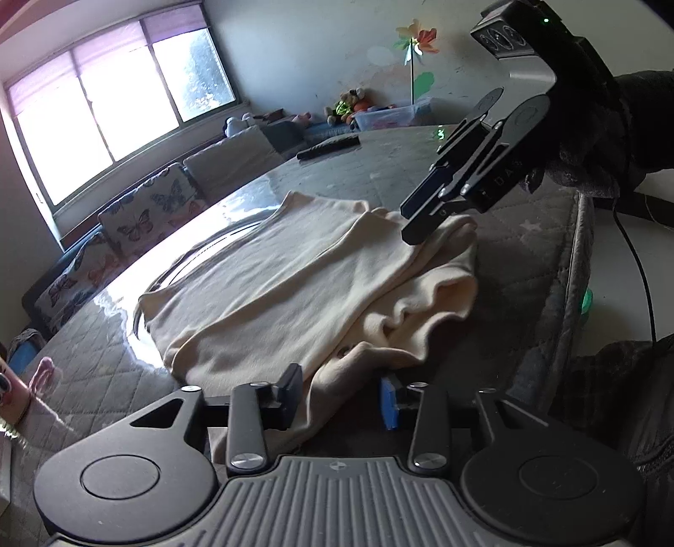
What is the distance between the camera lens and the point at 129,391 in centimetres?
24.1

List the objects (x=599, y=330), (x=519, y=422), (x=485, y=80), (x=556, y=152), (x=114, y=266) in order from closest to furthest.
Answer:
1. (x=519, y=422)
2. (x=556, y=152)
3. (x=599, y=330)
4. (x=485, y=80)
5. (x=114, y=266)

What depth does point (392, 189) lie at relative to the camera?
0.398 metres

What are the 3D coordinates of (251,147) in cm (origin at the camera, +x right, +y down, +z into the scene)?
(-59.6, -100.0, 188.9)

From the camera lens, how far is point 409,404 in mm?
98

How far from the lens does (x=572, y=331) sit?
6.20 inches

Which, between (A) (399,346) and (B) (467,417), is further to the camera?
(A) (399,346)

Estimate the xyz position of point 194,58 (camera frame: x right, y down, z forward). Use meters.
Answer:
(-1.403, -2.306, 2.133)

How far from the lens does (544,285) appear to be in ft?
0.626

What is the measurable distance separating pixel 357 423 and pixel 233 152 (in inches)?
81.43

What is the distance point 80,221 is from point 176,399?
267.7 centimetres

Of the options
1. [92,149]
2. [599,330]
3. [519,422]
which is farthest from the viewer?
[92,149]

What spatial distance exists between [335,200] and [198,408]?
1.170 feet

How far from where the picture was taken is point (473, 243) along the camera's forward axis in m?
0.232

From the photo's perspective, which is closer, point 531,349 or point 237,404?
point 237,404

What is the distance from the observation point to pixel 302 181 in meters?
0.559

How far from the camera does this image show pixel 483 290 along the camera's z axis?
0.209 m

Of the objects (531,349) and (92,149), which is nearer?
(531,349)

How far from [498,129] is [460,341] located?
0.142 meters

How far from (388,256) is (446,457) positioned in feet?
0.657

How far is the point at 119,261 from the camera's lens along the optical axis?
1456mm

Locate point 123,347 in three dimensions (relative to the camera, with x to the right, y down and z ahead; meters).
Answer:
(-0.259, 0.062, 0.307)

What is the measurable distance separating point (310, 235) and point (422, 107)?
1.583 meters
